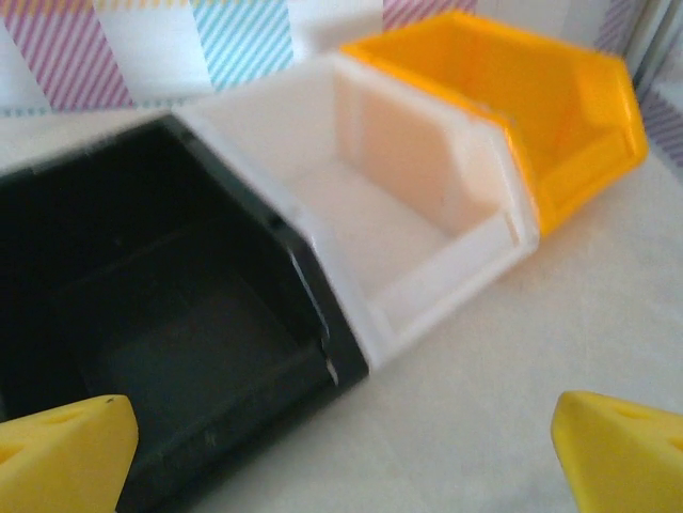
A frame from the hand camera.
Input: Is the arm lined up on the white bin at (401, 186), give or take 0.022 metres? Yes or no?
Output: no
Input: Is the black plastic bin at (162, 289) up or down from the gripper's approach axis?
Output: You'd move down.
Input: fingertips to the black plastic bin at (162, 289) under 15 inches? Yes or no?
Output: yes
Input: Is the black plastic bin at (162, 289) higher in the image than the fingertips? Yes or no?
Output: Yes.
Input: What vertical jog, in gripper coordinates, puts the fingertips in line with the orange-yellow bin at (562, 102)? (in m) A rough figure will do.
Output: Move 0.04 metres up.
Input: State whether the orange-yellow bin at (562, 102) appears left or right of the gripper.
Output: The orange-yellow bin at (562, 102)? right.
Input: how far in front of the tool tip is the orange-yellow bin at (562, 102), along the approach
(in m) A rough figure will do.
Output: 0.25 metres or so.
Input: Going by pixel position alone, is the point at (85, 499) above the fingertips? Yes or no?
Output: No.
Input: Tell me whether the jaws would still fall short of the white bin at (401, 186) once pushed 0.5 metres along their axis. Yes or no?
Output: no
